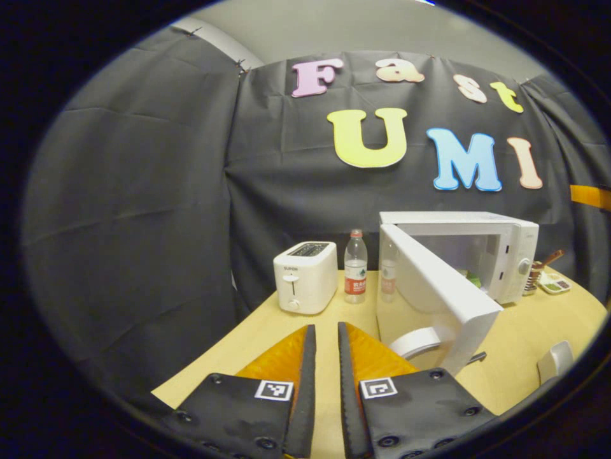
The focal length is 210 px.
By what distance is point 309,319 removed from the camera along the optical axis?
484 mm

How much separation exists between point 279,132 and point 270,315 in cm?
82.6

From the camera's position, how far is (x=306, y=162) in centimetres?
80.0

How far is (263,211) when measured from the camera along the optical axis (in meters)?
0.87

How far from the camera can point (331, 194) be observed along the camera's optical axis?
0.79 metres

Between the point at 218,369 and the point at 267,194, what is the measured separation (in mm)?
737

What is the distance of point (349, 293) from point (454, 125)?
0.93 meters

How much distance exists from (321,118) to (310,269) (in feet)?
2.42

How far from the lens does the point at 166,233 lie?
1.944 ft

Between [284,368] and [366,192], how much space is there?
764mm

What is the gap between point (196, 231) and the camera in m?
0.72

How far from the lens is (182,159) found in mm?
645

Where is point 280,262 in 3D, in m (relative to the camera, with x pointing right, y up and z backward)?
(-0.063, -0.093, -0.505)

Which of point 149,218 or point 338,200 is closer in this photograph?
point 149,218

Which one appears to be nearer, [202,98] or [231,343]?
[231,343]

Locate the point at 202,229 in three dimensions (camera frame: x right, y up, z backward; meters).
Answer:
(-0.417, 0.003, -0.746)

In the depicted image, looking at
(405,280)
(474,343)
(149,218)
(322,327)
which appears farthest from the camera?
(149,218)

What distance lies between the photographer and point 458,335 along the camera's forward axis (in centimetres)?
8.0

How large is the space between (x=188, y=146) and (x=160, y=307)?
691mm

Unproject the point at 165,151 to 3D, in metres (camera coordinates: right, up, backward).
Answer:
(-0.523, 0.323, -0.566)

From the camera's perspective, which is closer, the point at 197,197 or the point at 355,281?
the point at 355,281

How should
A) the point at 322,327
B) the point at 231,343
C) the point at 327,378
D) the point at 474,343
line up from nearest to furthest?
the point at 474,343, the point at 327,378, the point at 231,343, the point at 322,327

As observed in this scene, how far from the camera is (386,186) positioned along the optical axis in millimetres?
738
